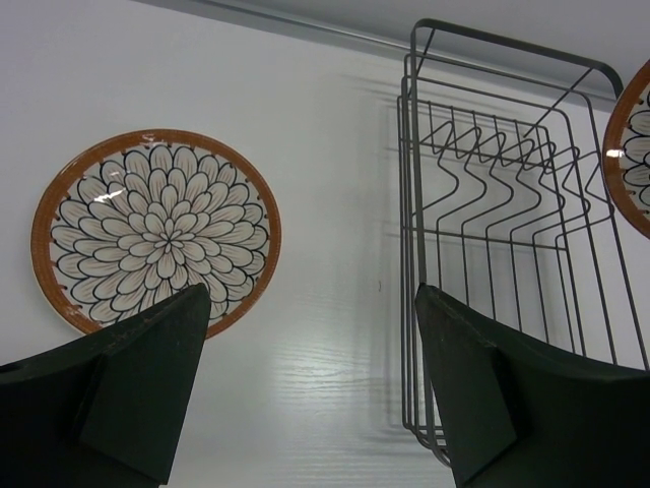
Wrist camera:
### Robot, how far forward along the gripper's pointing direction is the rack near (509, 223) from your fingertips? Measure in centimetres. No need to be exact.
24

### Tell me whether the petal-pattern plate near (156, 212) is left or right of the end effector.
left

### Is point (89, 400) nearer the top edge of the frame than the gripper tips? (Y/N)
N.

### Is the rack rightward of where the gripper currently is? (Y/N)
Y.

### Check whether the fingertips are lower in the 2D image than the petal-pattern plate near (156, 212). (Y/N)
Y.

